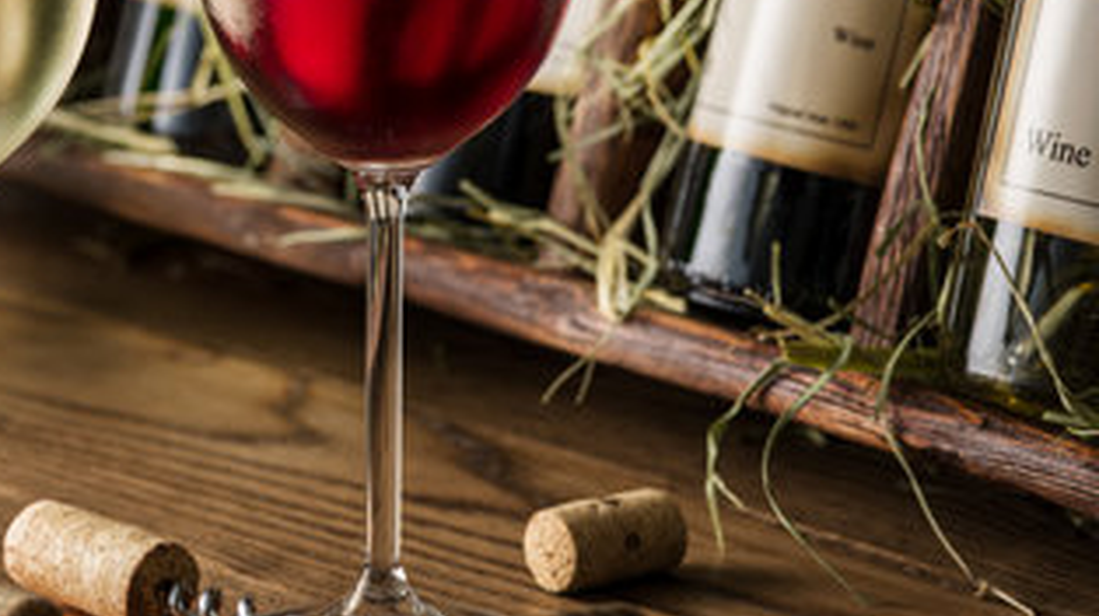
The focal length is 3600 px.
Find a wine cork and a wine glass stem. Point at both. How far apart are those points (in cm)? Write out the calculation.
Wine cork: at (96, 565), depth ≈ 80.5 cm
Wine glass stem: at (383, 369), depth ≈ 80.0 cm
Difference in the image plane ≈ 7.8 cm
Depth difference = 80.5 − 80.0 = 0.5 cm
Total distance = √(difference in the image plane² + depth difference²) = √(7.8² + 0.5²) = 7.8 cm
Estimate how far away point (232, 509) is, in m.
0.894
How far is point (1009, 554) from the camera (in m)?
0.874
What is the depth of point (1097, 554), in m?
0.876
